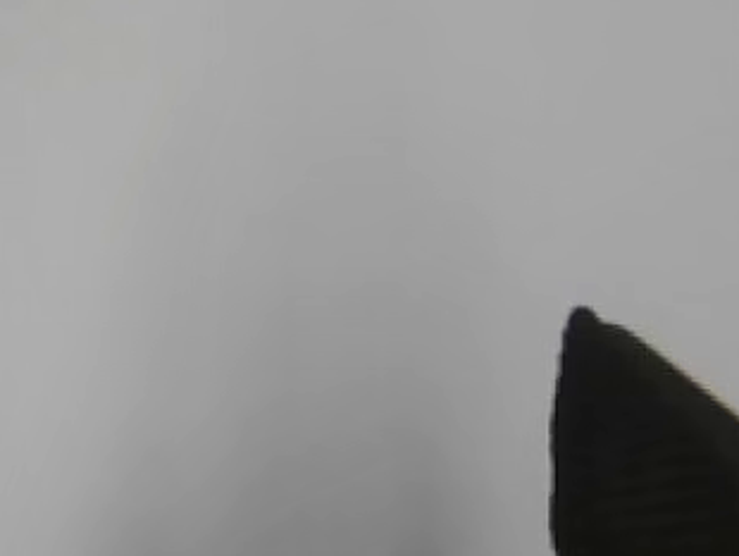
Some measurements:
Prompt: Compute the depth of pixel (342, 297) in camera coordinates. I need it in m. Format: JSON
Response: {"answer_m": 0.381}

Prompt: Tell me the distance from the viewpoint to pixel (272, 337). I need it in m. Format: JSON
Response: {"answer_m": 0.370}

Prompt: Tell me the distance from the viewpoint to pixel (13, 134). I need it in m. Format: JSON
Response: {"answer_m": 0.391}

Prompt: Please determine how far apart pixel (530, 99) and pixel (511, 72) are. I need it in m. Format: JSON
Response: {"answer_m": 0.013}

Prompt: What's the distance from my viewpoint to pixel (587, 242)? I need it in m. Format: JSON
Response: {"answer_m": 0.408}

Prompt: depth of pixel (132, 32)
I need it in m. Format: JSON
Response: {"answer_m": 0.422}

